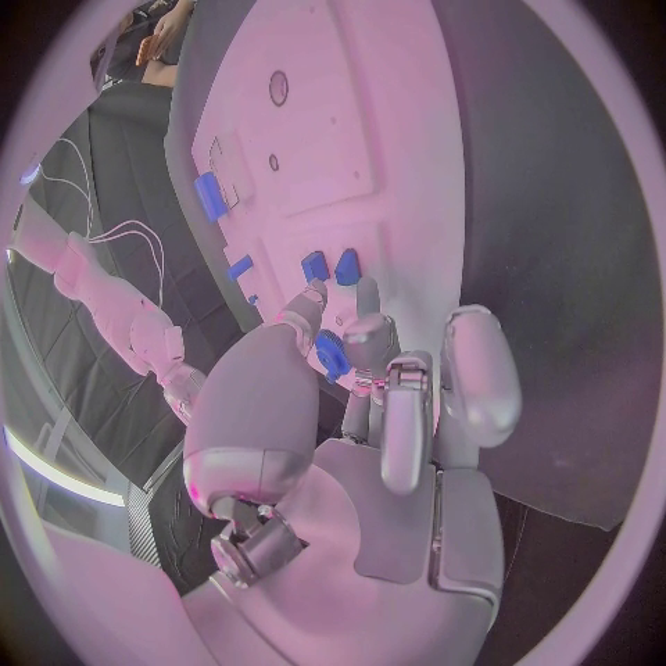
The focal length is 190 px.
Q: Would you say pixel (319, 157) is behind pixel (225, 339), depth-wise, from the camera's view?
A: No
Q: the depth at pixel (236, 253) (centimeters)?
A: Approximately 30.1 cm
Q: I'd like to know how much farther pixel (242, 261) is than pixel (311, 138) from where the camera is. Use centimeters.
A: Approximately 15.3 cm
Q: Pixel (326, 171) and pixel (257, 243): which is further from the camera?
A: Pixel (257, 243)
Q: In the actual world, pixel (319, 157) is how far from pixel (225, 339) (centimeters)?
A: Approximately 129.9 cm
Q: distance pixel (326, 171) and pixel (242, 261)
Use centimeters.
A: Approximately 19.9 cm
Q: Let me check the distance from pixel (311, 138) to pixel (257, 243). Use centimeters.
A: Approximately 16.2 cm
